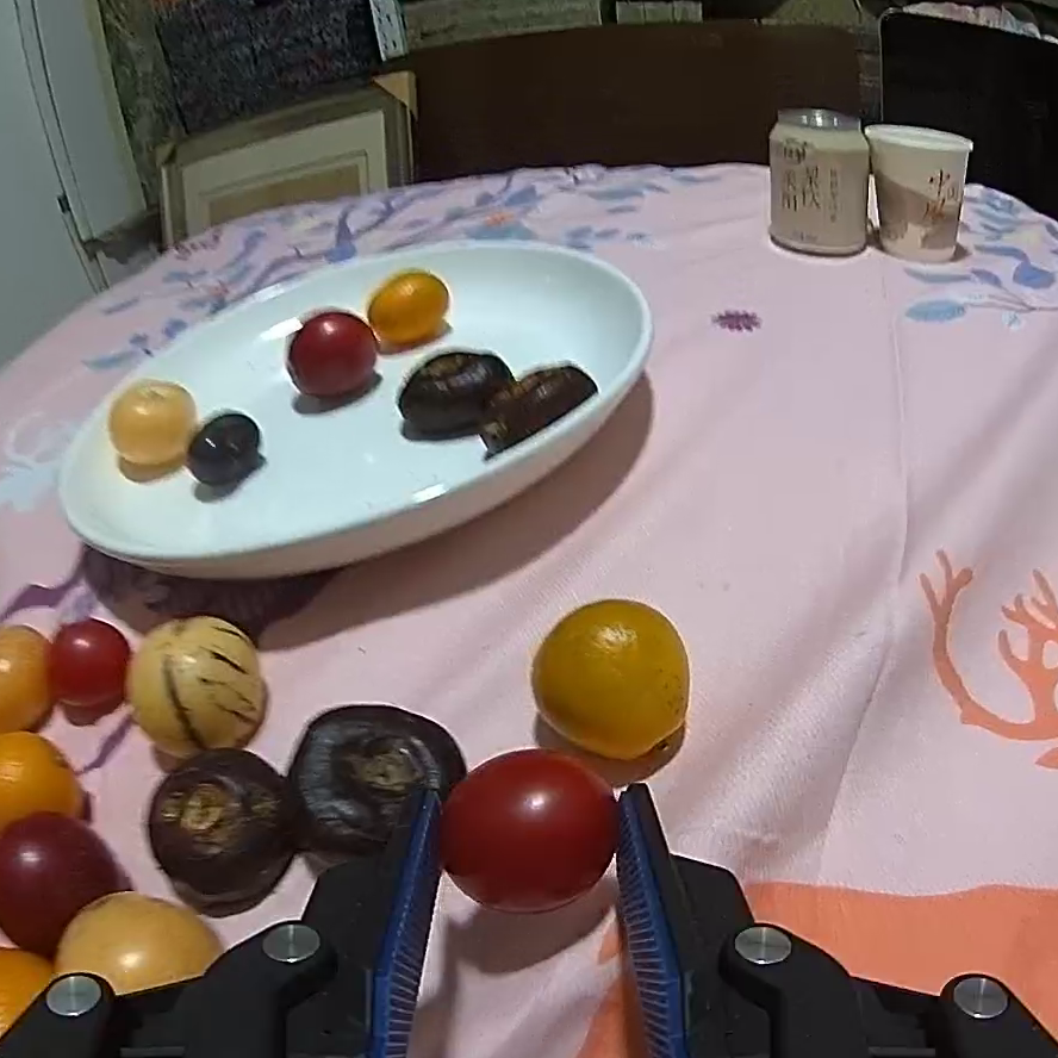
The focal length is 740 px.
Question: After releasing the paper cup at (920, 192), which way in the camera image should the wrist move to get to the red tomato at (529, 829), left or right?
a) left
b) right
Answer: a

Question: Viewed from the camera, which direction does the red tomato at (529, 829) move if it trades places with the can at (819, 182): left or right?
a) left
b) right
Answer: b

